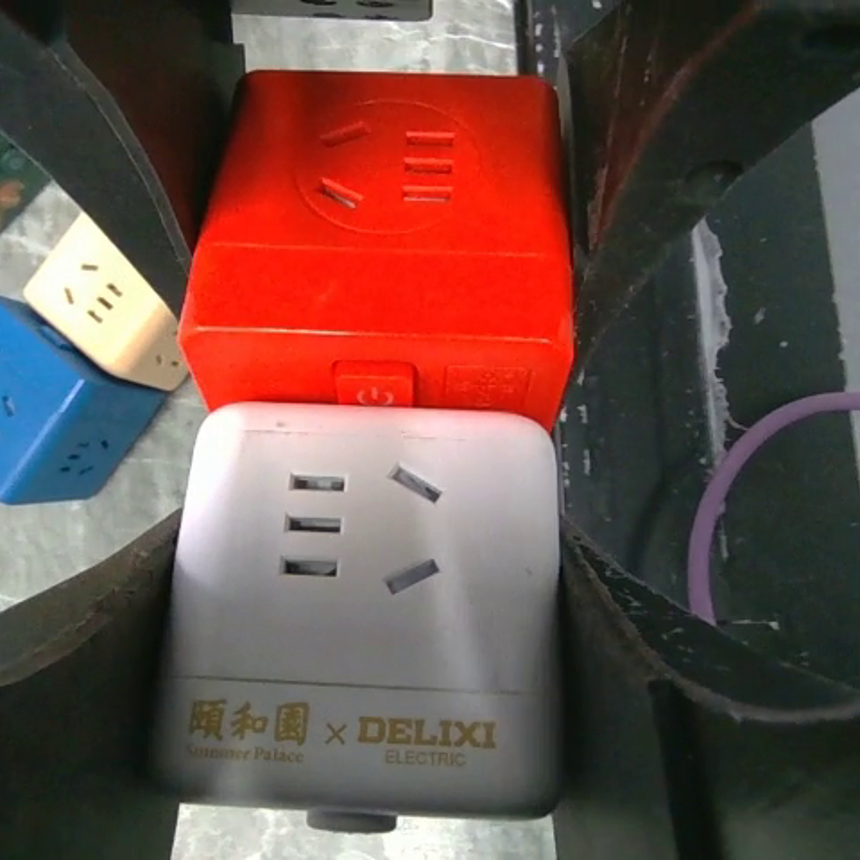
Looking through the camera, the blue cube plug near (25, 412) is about 28.8 cm away.
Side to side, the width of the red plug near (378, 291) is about 5.6 cm.
